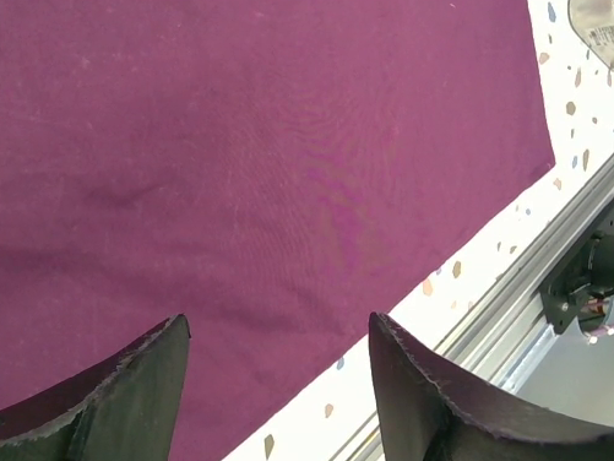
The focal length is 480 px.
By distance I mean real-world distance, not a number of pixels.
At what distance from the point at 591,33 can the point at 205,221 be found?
0.45 metres

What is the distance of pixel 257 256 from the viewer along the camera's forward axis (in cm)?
28.7

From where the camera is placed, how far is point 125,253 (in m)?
0.24

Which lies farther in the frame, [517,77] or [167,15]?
[517,77]

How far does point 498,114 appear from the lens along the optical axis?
0.42 meters

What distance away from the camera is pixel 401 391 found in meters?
0.10

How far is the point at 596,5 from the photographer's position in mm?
454

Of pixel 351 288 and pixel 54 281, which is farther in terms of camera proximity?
pixel 351 288

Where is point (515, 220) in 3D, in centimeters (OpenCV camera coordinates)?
(20.0, -1.0, 45.7)

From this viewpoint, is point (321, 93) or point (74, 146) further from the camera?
point (321, 93)

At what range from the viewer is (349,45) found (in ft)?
1.03

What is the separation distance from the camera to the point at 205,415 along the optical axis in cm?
27.6

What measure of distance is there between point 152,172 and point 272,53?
0.330 ft

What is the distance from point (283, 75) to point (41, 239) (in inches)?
6.32

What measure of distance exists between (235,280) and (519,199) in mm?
309

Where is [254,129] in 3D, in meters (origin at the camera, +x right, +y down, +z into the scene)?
(-0.031, -0.058, 0.278)

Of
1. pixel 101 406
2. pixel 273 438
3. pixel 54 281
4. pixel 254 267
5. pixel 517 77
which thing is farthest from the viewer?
pixel 517 77

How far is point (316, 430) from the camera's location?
333mm

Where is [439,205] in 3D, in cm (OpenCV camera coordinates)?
(10.6, -2.0, 38.3)

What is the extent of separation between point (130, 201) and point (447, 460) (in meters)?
0.21

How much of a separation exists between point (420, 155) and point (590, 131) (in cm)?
28.7

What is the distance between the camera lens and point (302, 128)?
0.977 ft

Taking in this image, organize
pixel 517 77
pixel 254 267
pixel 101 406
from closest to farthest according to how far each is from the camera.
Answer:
pixel 101 406
pixel 254 267
pixel 517 77
